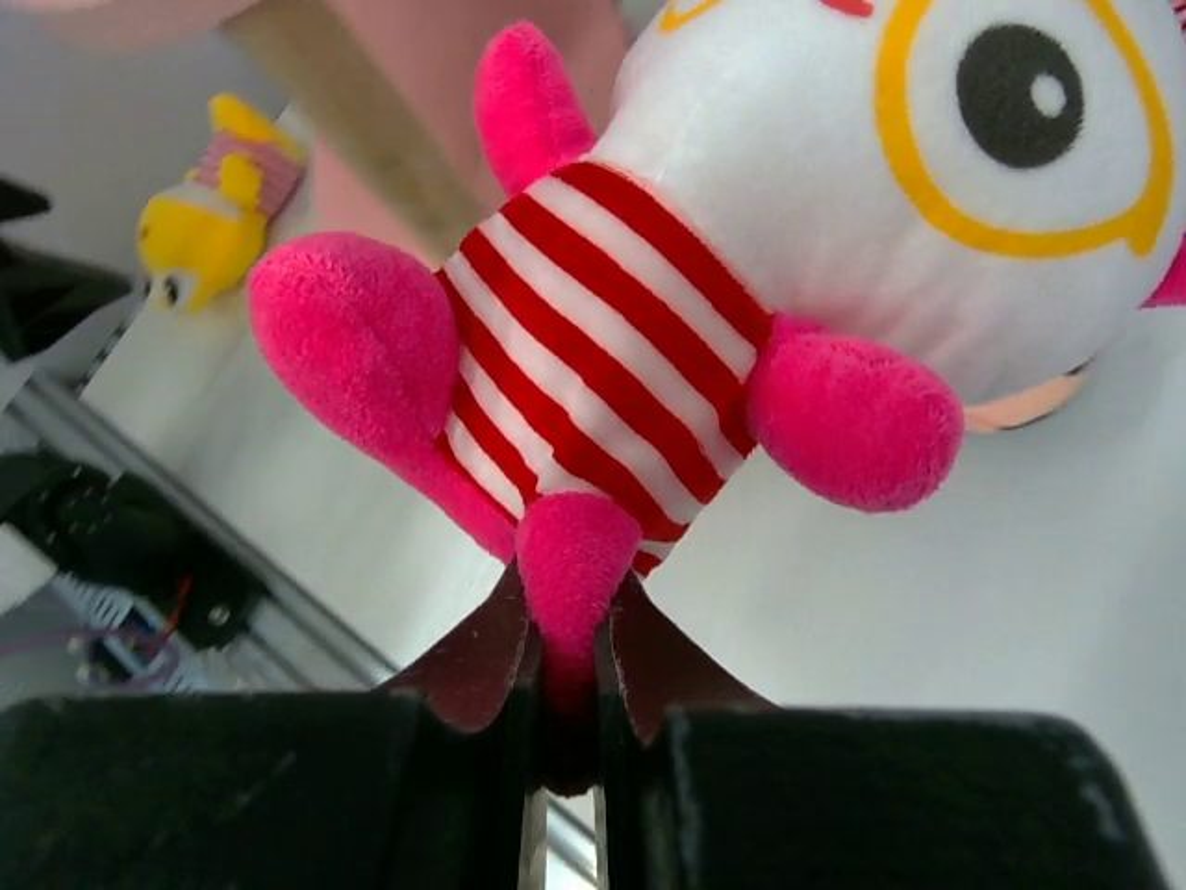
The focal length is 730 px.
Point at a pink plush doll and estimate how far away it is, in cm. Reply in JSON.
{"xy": [849, 217], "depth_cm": 11.9}
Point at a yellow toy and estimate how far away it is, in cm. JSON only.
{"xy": [204, 227], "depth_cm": 60.0}
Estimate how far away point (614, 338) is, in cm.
12.0
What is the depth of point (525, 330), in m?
0.12
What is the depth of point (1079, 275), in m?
0.12
